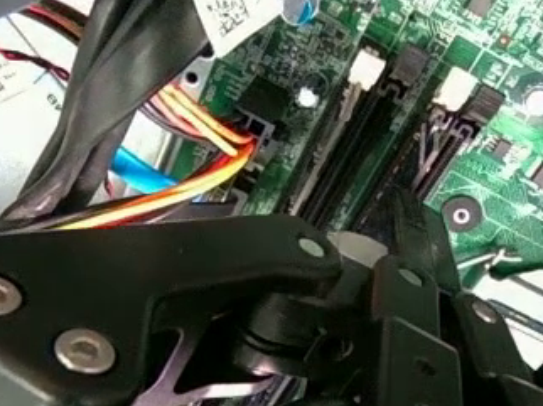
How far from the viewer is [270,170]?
0.196 meters

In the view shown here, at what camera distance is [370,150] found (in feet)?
0.588

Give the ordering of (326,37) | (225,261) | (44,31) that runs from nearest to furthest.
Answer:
(225,261), (44,31), (326,37)

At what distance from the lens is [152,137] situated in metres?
0.204

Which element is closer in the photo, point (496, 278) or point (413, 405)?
point (413, 405)

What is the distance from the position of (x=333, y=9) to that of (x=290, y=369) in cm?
9.7

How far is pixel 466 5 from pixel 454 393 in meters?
0.109

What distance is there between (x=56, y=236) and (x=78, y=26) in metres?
0.053

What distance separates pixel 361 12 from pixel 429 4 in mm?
17

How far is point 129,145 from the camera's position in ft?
0.688

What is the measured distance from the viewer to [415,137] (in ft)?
0.570

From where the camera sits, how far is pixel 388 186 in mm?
181

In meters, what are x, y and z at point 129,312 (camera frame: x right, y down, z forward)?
(-0.018, 0.014, 0.085)

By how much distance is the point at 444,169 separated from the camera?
0.180 meters

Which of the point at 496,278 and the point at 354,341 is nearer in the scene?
the point at 354,341

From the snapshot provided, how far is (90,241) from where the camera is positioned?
95mm

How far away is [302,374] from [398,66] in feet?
0.256

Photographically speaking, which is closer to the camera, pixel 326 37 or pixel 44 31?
pixel 44 31

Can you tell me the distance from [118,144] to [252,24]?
0.061 meters

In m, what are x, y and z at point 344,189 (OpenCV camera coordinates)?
(0.021, -0.004, 0.187)

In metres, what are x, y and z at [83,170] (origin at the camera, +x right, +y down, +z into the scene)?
(-0.041, -0.007, 0.154)

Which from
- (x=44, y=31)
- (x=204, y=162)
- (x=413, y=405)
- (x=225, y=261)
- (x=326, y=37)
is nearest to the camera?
(x=413, y=405)

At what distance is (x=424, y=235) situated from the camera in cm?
15.0
